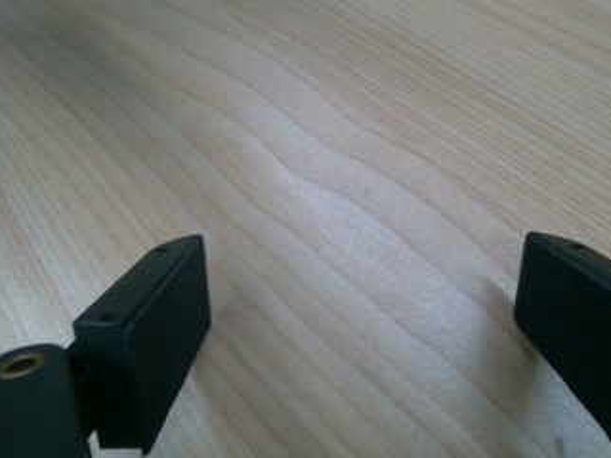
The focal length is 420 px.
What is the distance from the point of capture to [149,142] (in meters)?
0.133

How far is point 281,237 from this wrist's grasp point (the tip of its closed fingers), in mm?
21

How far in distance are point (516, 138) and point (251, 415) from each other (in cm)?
11.1

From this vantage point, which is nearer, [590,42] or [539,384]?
[539,384]

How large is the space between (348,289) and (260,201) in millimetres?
36

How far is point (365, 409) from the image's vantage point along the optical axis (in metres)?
0.092

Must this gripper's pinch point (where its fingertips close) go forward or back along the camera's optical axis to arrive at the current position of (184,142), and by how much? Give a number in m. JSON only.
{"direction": "forward", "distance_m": 0.020}

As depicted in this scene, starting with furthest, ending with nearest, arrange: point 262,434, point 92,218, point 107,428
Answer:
1. point 92,218
2. point 262,434
3. point 107,428

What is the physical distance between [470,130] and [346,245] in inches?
2.28

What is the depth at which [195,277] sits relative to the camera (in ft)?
0.272

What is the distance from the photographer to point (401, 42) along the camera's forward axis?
151 mm

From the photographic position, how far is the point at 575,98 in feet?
0.445

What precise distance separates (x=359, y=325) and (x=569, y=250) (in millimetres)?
49

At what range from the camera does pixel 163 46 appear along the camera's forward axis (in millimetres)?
154

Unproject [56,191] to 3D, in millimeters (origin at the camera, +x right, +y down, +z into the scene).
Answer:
(-73, -11, 125)

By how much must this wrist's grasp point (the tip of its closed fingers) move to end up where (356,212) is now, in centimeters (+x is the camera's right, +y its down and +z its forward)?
(0.0, -1.1, 0.5)

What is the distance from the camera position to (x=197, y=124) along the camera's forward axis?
135mm

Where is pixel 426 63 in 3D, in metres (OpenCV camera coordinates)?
(0.043, -0.059, 0.146)

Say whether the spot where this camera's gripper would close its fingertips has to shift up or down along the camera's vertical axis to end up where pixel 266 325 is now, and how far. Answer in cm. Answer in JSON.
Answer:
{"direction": "down", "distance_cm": 1.7}

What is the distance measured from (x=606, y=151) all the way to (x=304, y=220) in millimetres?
97

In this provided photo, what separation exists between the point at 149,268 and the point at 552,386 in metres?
0.091

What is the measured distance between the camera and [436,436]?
89 mm

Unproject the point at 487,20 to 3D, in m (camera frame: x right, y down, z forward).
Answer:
(0.071, -0.081, 0.156)

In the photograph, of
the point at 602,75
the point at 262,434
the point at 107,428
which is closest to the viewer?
the point at 107,428

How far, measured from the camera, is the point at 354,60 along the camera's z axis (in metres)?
0.148

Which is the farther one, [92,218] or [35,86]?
[35,86]

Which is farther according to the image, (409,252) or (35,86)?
(35,86)
